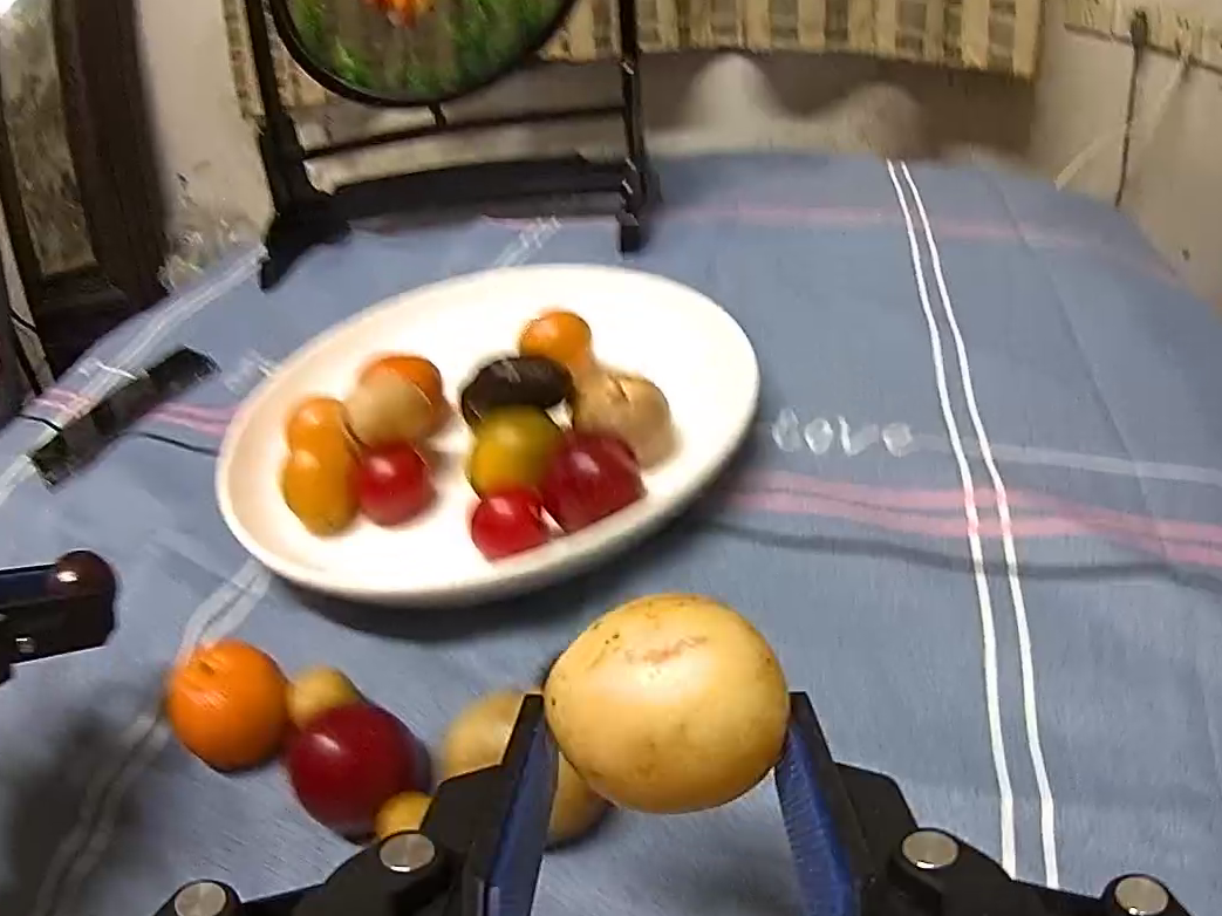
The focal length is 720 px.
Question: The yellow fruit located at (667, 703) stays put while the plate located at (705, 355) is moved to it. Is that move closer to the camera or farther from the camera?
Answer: closer

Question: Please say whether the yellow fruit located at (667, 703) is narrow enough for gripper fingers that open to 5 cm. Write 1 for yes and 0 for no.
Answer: 1

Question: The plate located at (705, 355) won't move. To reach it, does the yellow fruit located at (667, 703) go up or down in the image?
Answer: up

